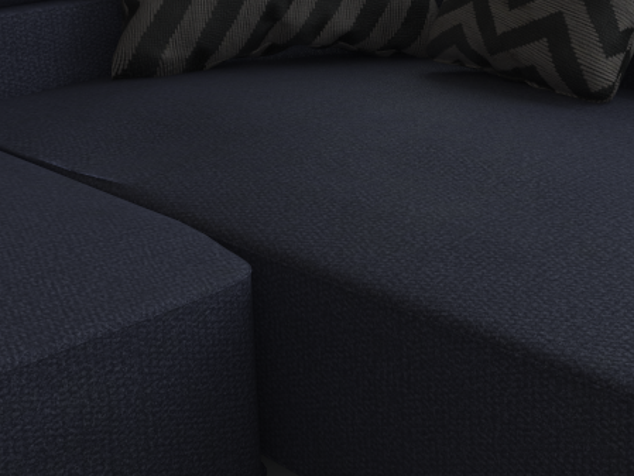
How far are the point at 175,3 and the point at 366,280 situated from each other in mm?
935

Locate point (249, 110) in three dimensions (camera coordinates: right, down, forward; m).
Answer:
(-0.10, -0.18, 1.83)

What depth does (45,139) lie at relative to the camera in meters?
1.86

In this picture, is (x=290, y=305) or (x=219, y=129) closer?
(x=290, y=305)

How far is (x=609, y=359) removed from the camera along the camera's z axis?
111cm

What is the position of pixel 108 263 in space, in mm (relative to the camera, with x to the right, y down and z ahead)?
(-222, 24, 1401)

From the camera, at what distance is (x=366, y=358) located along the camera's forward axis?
1336mm

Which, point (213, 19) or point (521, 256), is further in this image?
point (213, 19)

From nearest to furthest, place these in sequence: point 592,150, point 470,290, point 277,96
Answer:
point 470,290, point 592,150, point 277,96

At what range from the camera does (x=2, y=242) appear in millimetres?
1450

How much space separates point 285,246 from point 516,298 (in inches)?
11.8

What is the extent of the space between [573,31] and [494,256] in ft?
2.06

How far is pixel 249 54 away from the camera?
218 cm

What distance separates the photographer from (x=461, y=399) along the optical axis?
48.8 inches

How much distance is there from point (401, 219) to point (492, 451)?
1.00 feet

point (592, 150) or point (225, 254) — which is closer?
point (225, 254)

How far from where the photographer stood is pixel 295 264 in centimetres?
139

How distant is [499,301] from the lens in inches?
48.5

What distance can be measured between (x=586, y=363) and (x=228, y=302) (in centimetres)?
42

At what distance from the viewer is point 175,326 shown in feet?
4.36

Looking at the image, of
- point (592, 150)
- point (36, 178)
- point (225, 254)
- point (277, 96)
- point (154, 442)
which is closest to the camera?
point (154, 442)

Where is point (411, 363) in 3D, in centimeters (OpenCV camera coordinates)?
(10, 12, 128)

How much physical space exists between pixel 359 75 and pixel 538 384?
1.00m
